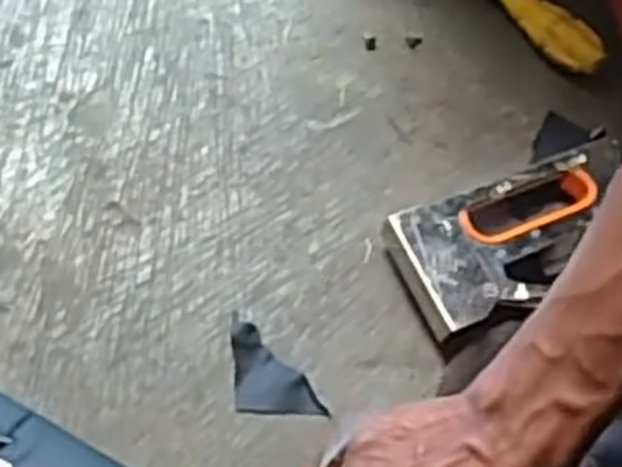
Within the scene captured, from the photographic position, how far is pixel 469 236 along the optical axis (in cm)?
62.1

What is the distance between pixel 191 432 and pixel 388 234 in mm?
173

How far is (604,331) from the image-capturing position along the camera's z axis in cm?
44.6

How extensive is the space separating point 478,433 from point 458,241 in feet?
0.534

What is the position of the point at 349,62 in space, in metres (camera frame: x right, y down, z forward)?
(0.028, -0.122, 0.699)

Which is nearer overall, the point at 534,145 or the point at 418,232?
the point at 418,232

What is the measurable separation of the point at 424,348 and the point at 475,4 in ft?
0.883

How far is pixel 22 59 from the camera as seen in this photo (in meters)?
0.671

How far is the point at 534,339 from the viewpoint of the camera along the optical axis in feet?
1.538

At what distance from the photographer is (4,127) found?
649mm

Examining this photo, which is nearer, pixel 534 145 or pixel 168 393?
pixel 168 393

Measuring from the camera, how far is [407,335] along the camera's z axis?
2.042 feet

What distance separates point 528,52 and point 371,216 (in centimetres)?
18.3

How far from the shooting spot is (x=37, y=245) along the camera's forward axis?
0.618 metres

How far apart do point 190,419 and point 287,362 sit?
6.5cm

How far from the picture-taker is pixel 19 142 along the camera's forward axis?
64.6 centimetres

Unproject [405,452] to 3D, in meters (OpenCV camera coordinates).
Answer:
(0.044, 0.101, 0.484)

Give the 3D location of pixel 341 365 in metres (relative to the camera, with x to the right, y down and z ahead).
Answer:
(0.018, 0.077, 0.608)

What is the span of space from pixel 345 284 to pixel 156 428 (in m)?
0.144

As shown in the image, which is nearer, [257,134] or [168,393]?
[168,393]

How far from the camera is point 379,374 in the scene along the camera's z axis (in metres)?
0.610
